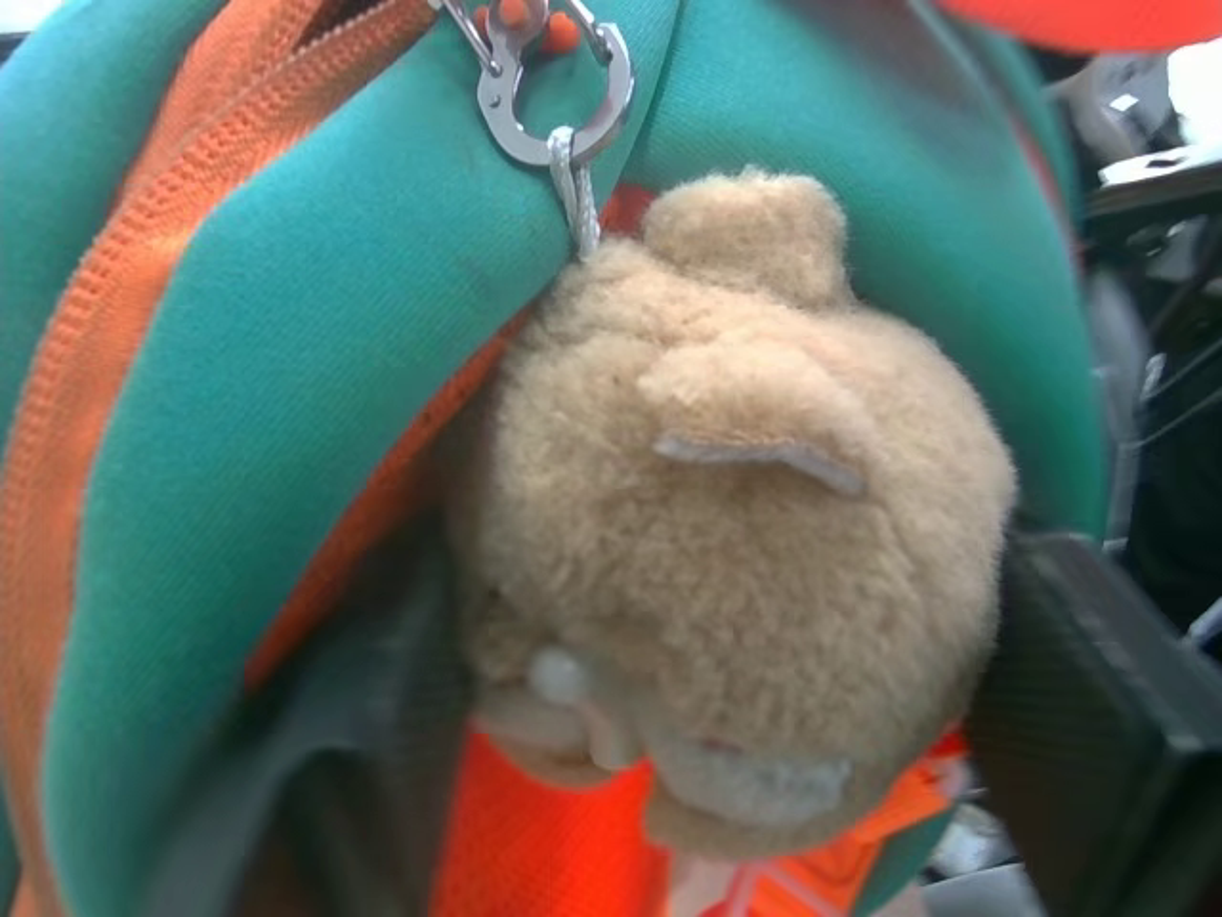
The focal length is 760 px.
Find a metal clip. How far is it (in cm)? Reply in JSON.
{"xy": [554, 96], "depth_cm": 7.4}
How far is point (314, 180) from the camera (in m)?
0.065
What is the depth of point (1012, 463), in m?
0.082
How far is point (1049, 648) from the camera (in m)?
0.066
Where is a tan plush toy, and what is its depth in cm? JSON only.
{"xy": [745, 554], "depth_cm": 6.4}
